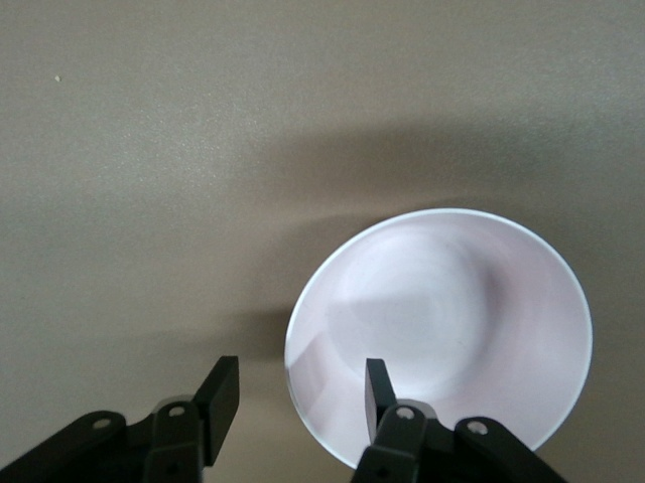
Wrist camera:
Depth reading at the spot at pixel <143, 164>? -> 17.3 cm
Need depth of the spot at pixel <304, 18> from the camera. -> 16.1 cm
How far is the spot at pixel <87, 24> located from the spot at pixel <405, 333>? -> 19.4 cm
At what distance from the camera does the spot at pixel <139, 356> appear? -> 19.3 cm
What depth does the camera see the spot at pixel <405, 333> at? -> 18.9 cm
Quick one: depth of the spot at pixel <41, 247>? -> 18.1 cm
